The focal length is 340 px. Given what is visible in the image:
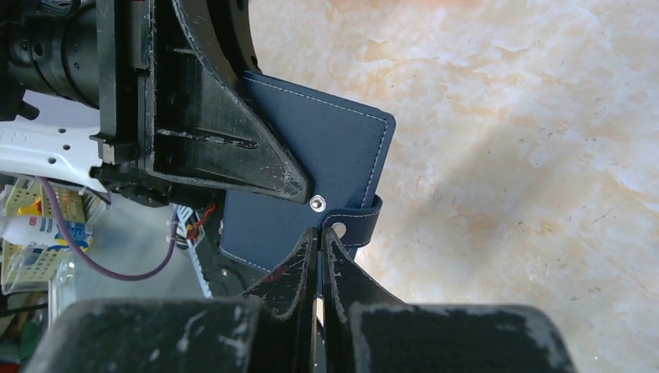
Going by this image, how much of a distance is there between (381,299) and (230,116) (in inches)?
4.77

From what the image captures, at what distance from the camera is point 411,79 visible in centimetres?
34.9

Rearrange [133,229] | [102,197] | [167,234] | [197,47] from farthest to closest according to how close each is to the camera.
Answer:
[102,197] > [133,229] > [167,234] > [197,47]

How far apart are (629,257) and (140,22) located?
310mm

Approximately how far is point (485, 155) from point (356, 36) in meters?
0.226

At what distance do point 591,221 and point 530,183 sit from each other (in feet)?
0.155

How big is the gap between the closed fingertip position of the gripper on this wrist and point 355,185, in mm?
28

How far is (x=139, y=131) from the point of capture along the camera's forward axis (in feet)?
0.535

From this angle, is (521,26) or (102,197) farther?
(102,197)

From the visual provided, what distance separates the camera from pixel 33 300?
2.417 m

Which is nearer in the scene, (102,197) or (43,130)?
(43,130)

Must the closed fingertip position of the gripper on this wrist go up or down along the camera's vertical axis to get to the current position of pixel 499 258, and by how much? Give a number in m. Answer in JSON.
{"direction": "down", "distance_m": 0.033}

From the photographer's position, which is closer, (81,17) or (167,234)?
(81,17)

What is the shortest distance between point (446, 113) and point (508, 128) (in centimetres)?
5.8

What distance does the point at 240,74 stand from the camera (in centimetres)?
17.2

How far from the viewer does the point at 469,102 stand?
1.000 feet

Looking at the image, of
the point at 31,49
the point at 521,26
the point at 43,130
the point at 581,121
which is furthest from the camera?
the point at 43,130

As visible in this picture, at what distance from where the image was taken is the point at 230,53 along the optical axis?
0.177m

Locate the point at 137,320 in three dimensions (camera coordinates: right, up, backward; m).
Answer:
(-0.019, -0.013, -0.032)

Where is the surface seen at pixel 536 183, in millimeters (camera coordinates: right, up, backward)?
(159, 4, -257)

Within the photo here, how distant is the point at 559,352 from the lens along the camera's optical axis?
0.031 m

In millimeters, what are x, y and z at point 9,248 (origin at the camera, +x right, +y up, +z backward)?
(-660, -123, -685)

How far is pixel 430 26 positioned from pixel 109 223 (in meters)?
0.686

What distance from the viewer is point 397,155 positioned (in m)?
0.335

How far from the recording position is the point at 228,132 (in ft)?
0.541

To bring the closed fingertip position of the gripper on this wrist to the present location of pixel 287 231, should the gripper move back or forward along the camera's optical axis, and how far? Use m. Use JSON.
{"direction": "forward", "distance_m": 0.026}

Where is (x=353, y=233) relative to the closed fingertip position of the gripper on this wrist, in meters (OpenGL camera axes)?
(0.015, 0.000, -0.006)
